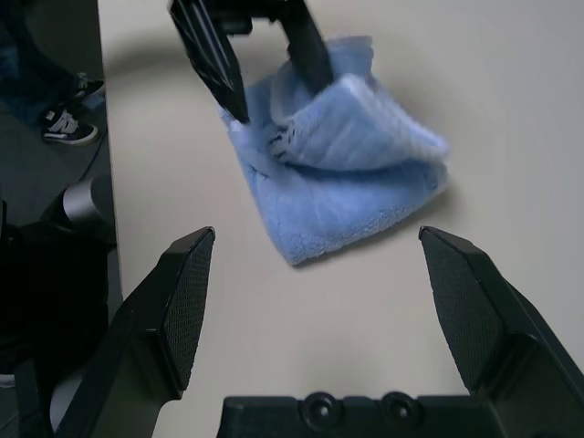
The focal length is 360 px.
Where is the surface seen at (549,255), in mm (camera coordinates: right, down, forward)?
(170, 24, 230)

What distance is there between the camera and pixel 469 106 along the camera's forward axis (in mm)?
285

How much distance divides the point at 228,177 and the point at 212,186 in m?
0.015

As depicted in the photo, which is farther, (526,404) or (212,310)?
(212,310)

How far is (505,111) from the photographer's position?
27.9 centimetres

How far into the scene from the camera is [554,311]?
21.7cm

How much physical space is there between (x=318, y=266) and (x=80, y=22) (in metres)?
1.961

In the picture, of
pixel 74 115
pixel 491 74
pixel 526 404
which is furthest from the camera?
pixel 74 115

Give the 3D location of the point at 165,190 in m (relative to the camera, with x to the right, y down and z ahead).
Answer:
(-0.100, -0.024, 0.297)

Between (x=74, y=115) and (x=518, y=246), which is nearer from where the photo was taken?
(x=518, y=246)

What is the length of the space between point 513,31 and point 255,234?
0.291m

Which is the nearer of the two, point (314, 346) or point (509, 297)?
point (509, 297)

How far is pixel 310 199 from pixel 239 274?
0.250 feet

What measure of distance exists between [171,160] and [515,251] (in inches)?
10.72

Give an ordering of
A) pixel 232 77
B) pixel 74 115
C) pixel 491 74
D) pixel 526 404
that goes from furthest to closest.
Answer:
pixel 74 115, pixel 491 74, pixel 232 77, pixel 526 404

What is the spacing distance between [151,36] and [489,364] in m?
0.437

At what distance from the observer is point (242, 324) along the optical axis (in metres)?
0.250

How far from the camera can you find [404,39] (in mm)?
328

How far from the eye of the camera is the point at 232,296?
260 millimetres

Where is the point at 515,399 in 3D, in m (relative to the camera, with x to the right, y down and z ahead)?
(0.048, 0.038, 0.075)

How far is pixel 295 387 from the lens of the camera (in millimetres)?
227

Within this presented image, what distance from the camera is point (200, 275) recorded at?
114mm

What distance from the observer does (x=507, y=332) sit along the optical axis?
7.3 centimetres
